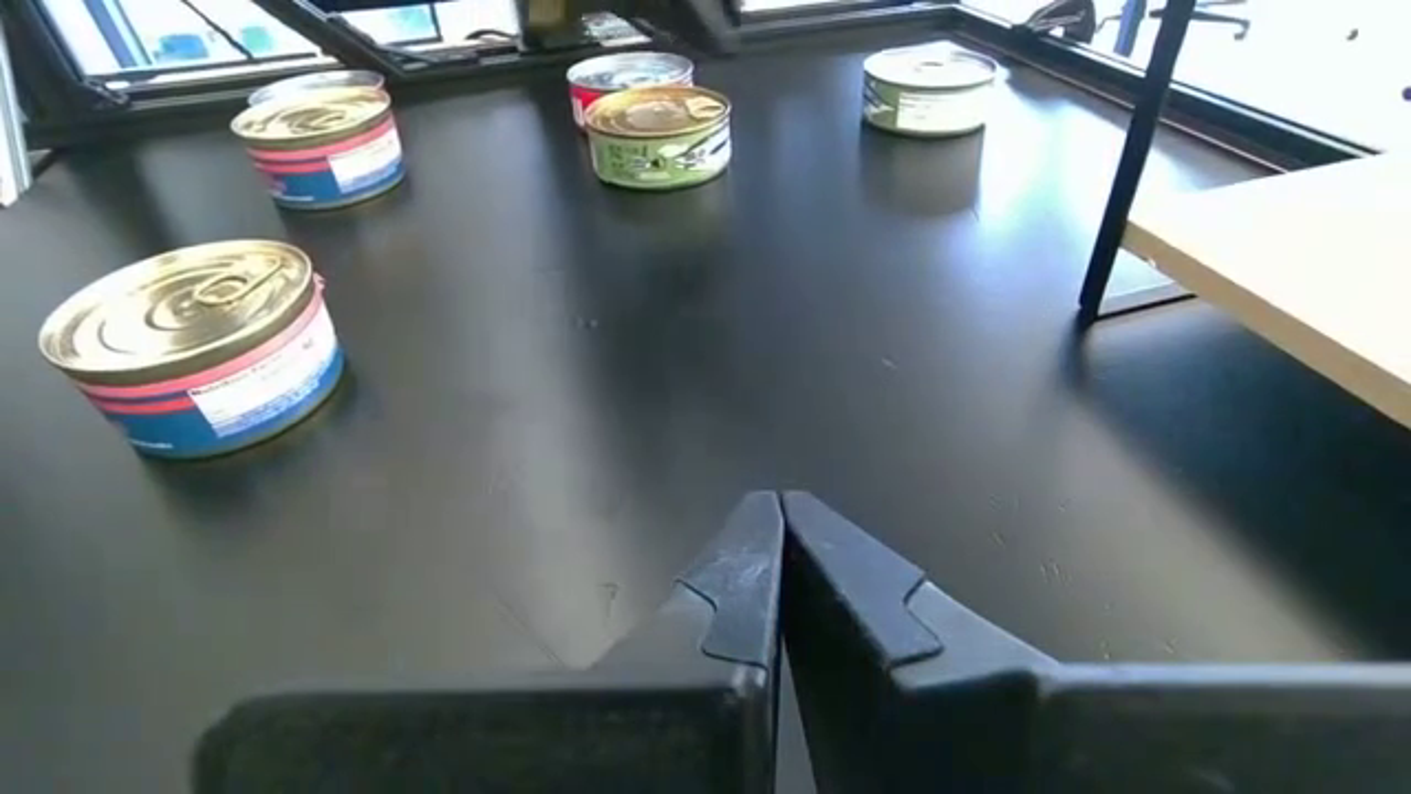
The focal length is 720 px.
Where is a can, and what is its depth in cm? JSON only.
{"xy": [192, 342], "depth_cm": 23.9}
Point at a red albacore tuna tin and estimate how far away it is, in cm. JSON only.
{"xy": [605, 76], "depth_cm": 48.2}
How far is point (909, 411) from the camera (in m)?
0.262
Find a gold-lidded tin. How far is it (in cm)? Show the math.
Pixel: (658, 129)
Edge pixels: (589, 137), (728, 137)
Span in the image = 728 - 589 = 139 px
True span ≈ 8.1 cm
Distance from the camera = focal length · true span / span in the image = 720 · 8.1 / 139 = 42.0 cm
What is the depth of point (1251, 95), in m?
0.447
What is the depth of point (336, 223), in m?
0.406
